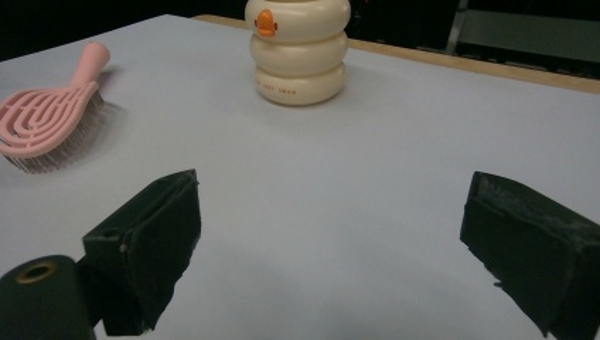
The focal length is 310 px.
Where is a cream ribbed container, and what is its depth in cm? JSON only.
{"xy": [299, 43], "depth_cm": 28.0}
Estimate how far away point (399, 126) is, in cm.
28.9
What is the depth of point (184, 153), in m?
0.270
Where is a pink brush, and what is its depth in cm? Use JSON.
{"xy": [47, 115], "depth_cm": 26.5}
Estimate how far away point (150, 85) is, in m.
0.380
